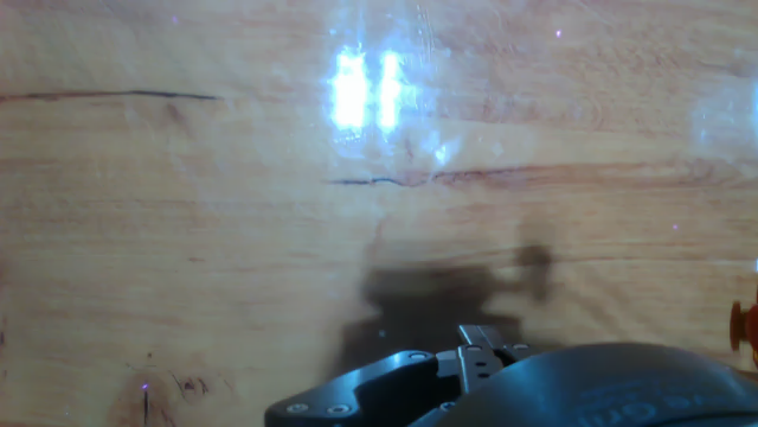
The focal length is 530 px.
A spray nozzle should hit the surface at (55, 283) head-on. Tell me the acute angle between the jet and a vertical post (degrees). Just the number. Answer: 0
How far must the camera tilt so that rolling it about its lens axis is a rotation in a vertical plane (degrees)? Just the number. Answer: 85
